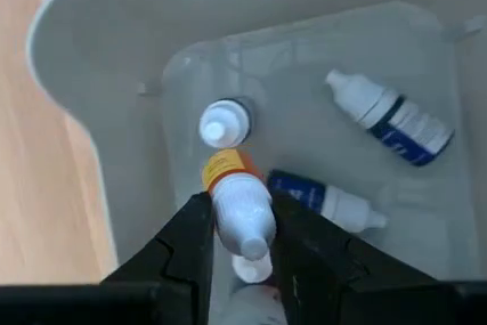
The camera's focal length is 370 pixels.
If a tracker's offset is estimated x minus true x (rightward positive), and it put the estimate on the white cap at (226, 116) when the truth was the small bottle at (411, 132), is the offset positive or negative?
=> negative
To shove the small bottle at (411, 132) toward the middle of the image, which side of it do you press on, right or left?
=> right
